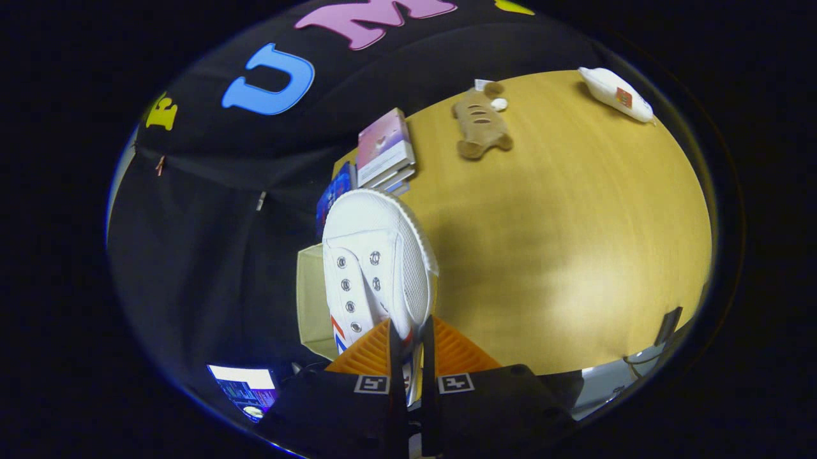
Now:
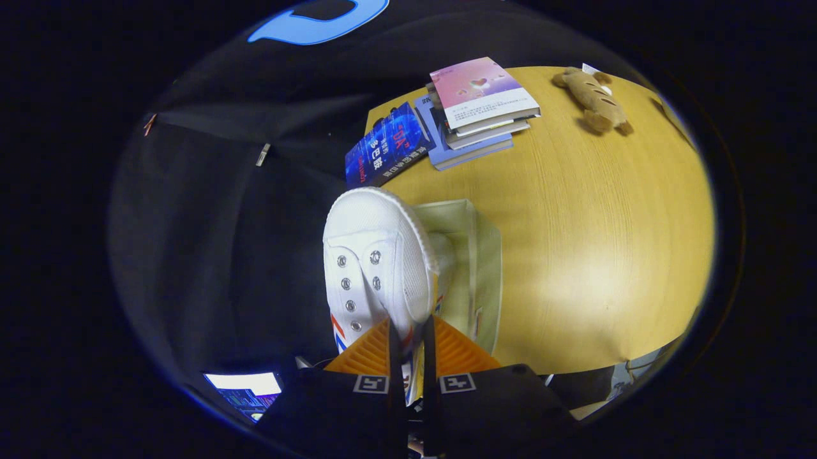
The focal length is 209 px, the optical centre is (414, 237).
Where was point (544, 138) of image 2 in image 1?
[431, 176]
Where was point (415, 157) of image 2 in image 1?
hidden
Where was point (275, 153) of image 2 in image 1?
[271, 199]
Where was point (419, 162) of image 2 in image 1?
hidden
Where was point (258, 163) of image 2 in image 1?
[258, 208]
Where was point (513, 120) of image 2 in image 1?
[397, 171]
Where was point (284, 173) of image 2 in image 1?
[279, 215]
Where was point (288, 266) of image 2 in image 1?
[285, 288]
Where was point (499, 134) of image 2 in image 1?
[395, 183]
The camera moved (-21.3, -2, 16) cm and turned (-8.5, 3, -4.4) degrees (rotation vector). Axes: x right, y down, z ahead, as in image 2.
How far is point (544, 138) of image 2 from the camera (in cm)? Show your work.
In image 1: (431, 176)
Lens distortion: too large to triangulate
Estimated depth ≈ 29.8 cm
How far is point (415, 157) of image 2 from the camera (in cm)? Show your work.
In image 1: hidden, so can't triangulate
Estimated depth ≈ 41.4 cm
